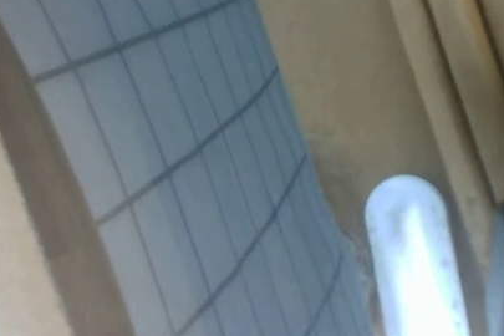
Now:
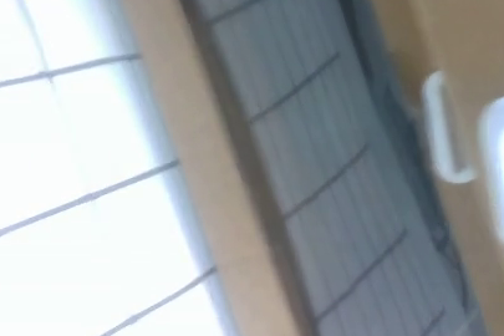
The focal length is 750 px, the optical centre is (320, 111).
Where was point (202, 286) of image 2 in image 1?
out of view
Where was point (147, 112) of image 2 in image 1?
out of view
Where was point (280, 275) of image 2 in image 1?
out of view
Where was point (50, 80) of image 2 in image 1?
out of view
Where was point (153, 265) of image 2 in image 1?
out of view
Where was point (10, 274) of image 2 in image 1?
out of view
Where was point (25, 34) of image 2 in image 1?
out of view
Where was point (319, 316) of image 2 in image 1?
out of view
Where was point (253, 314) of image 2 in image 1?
out of view
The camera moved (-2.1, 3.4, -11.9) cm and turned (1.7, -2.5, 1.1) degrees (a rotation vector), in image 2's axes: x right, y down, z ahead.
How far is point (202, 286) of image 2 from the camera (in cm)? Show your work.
In image 1: out of view, so can't triangulate
Depth by eye ≈ 31.4 cm
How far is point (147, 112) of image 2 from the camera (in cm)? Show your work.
In image 1: out of view, so can't triangulate
Depth by eye ≈ 31.9 cm
